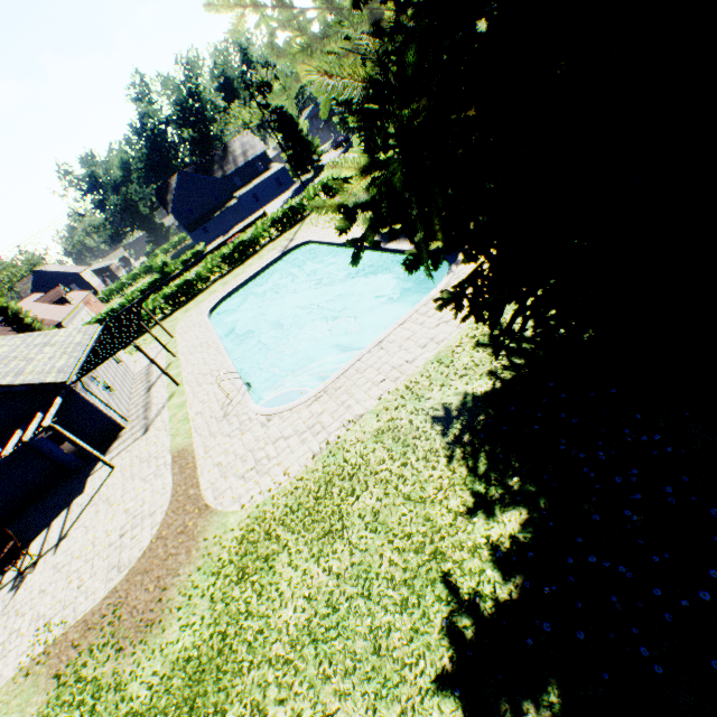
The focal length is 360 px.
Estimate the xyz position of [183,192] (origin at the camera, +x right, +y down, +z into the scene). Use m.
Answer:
(-30.20, -28.66, 61.75)

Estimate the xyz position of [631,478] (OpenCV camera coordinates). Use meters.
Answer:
(4.35, 1.92, 5.72)

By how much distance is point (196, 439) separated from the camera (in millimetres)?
13562

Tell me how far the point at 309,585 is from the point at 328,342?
1326 centimetres

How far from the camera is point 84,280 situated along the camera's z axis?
234 feet

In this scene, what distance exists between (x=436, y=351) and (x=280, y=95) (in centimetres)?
723

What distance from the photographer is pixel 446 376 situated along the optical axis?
9.48 meters

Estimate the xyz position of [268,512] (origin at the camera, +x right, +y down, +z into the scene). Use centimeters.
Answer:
(-228, 389, 905)

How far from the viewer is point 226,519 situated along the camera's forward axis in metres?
9.60

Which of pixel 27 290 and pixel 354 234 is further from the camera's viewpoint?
pixel 27 290

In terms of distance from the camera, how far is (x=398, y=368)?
10.8m

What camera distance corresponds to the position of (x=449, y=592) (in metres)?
5.76

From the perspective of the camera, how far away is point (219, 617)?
295 inches

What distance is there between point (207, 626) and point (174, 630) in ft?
3.47

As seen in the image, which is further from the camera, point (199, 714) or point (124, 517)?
point (124, 517)

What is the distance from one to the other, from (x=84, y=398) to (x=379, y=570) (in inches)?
654

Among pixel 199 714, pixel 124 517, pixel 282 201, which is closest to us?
pixel 199 714

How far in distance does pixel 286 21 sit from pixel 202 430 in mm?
12622

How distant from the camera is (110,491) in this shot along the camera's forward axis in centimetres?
1388

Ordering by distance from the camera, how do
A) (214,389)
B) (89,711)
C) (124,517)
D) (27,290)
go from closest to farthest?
(89,711)
(124,517)
(214,389)
(27,290)

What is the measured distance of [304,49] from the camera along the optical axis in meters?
5.31

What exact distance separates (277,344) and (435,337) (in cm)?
1415

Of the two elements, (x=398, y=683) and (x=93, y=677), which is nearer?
(x=398, y=683)
